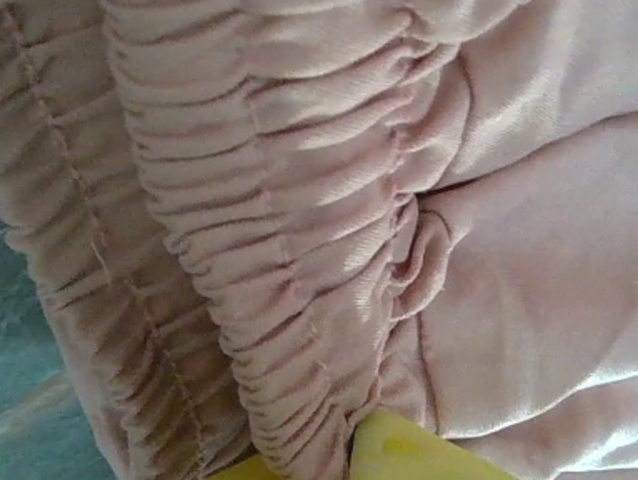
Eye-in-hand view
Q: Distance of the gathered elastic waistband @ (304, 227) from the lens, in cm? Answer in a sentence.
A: Measured from the camera, the gathered elastic waistband @ (304, 227) is 8.1 centimetres away.
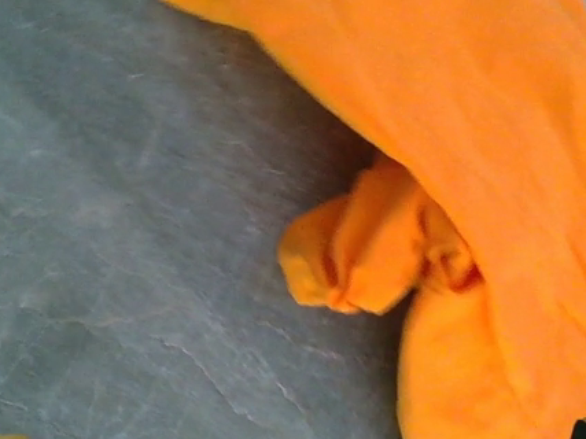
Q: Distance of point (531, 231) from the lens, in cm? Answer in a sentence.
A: Measured from the camera, point (531, 231) is 28.2 centimetres away.
